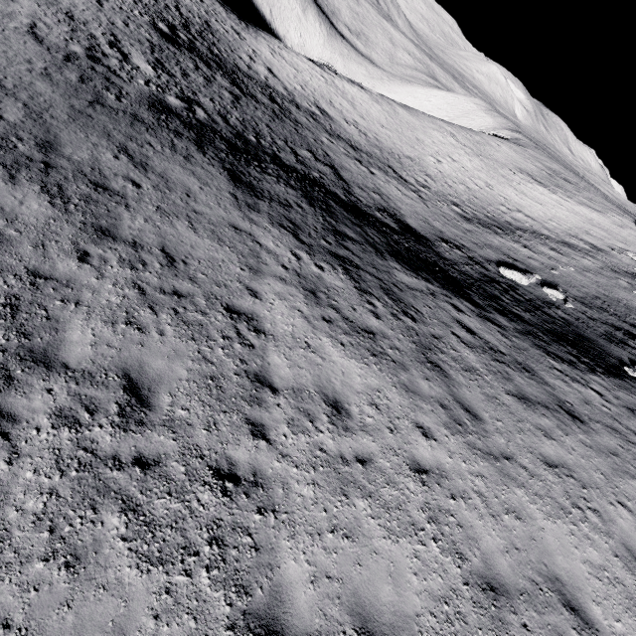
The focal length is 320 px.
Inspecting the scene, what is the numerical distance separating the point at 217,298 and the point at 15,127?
27.3ft

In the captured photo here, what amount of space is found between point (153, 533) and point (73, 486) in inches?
55.2

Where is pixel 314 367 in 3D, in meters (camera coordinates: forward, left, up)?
(8.12, 0.09, -1.26)

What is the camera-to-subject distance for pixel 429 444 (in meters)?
7.62

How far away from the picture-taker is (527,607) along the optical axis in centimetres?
584

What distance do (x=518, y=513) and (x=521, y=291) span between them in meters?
13.9

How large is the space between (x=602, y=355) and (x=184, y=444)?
17632mm

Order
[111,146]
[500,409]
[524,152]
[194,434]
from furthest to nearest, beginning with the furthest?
[524,152]
[111,146]
[500,409]
[194,434]

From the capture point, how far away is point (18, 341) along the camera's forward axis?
582cm

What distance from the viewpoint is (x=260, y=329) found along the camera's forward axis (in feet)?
27.6

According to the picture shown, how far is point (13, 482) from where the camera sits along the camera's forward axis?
457cm

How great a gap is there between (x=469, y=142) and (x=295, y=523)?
5159 centimetres

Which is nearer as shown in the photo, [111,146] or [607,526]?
[607,526]

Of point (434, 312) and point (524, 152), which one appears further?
point (524, 152)

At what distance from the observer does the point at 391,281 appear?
12.9m

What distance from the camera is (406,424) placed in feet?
25.6

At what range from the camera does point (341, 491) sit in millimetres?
6188

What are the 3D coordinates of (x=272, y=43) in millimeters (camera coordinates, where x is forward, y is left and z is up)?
(36750, 5225, 31754)

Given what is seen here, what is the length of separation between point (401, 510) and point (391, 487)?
44 cm

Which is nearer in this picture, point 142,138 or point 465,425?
point 465,425

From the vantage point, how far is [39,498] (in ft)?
15.0

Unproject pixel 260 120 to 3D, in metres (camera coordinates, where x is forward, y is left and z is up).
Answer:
(21.38, 3.84, 13.26)

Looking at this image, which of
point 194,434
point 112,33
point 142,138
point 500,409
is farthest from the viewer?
point 112,33
